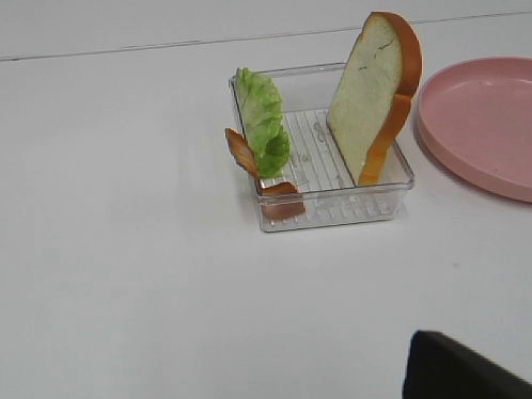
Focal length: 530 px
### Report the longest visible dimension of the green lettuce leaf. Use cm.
10.3

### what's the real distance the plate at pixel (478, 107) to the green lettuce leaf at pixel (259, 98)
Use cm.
24.8

